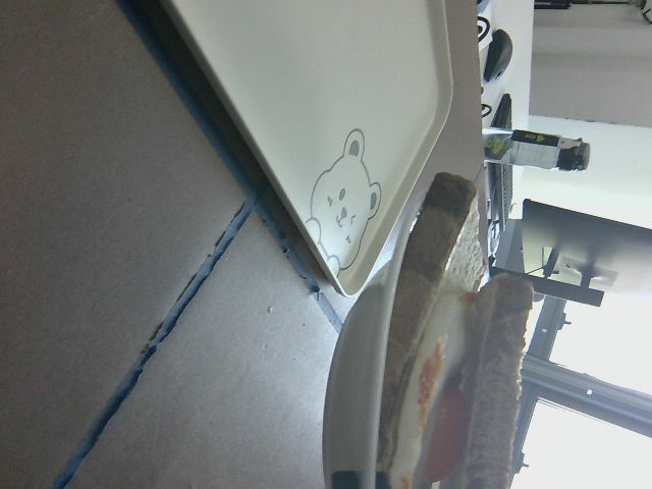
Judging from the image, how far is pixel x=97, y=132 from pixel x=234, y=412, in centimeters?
Pixel x=97, y=132 and pixel x=234, y=412 sit about 21.3 centimeters from each other.
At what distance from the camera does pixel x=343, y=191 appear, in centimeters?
The camera is separated from pixel x=343, y=191 by 38.7 centimeters.
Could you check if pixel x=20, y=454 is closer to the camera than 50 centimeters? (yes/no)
yes
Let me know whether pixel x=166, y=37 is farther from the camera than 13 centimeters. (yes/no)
yes
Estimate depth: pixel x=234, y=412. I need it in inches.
The z-distance from the camera to pixel x=234, y=412 is 13.0 inches.
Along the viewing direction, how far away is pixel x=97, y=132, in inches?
In this image, the depth of pixel x=97, y=132 is roughly 7.7 inches.
